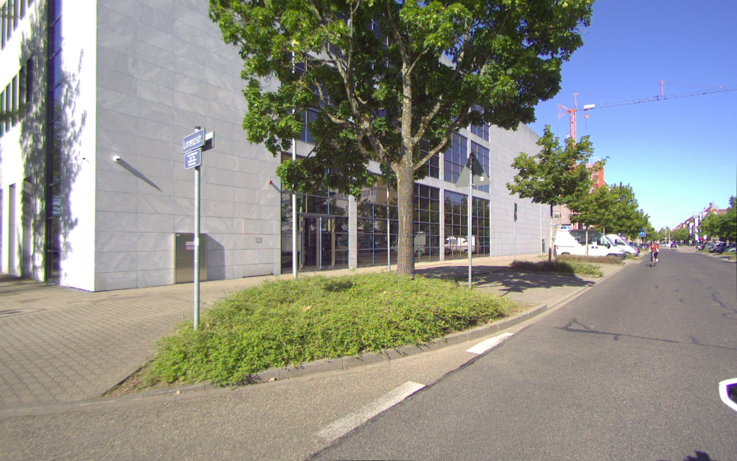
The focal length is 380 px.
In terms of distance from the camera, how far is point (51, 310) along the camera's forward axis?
24.9 ft

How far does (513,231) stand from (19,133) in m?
41.3

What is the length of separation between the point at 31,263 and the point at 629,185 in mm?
52964

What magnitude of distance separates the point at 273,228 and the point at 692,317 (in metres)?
13.9

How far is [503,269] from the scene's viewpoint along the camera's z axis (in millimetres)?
19410

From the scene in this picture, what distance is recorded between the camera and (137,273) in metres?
12.1

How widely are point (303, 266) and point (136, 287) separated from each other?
7.38 metres

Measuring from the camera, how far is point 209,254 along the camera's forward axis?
46.1 ft

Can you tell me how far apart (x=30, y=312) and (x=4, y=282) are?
890 centimetres

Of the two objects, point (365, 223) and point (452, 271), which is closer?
point (452, 271)

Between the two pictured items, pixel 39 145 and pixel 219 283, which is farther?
pixel 39 145

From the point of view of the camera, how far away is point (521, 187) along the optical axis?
18.8 metres

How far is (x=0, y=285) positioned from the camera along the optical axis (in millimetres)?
12573

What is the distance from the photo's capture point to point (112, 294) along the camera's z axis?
975 cm

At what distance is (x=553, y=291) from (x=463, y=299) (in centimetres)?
642

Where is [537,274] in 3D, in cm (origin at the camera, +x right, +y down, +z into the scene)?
(749, 180, 1698)

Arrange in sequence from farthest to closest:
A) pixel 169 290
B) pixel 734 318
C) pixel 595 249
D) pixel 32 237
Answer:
pixel 595 249, pixel 32 237, pixel 169 290, pixel 734 318

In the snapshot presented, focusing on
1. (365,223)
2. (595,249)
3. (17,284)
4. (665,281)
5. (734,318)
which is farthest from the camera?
(365,223)

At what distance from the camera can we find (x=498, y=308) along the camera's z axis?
7.75m

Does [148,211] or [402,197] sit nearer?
[402,197]

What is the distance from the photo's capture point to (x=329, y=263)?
63.3 ft

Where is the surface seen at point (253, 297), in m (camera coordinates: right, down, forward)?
(-1.95, 1.02, 6.26)

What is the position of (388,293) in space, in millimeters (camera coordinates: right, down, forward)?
(305, 1031, 6745)
